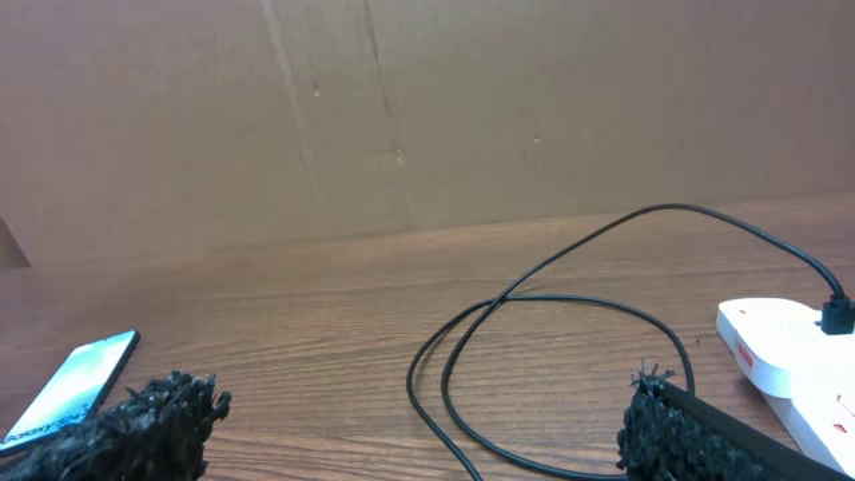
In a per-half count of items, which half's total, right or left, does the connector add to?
right
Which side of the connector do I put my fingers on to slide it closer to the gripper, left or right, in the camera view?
right
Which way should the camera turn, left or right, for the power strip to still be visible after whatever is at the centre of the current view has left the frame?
right
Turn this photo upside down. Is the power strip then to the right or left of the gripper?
left
